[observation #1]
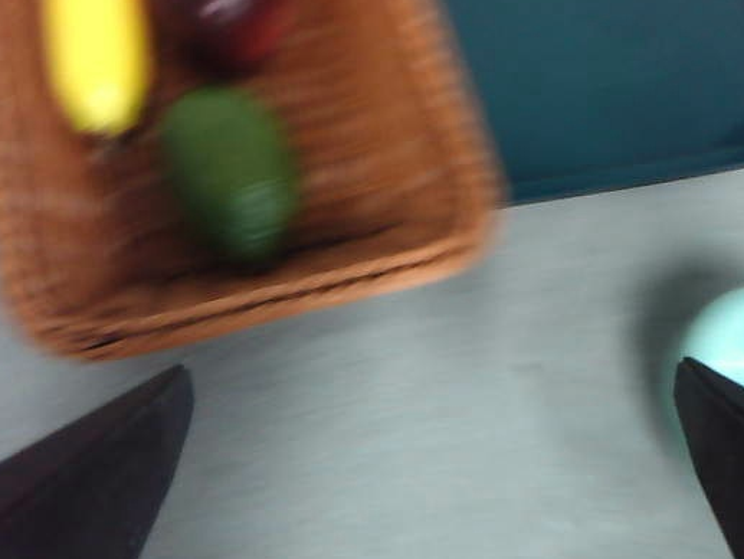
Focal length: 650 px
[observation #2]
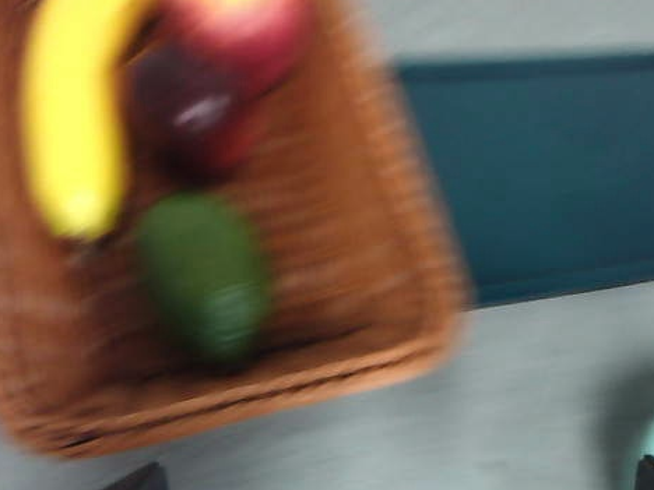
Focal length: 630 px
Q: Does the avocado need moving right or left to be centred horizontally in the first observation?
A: right
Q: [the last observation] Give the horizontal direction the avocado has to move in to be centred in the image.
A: right
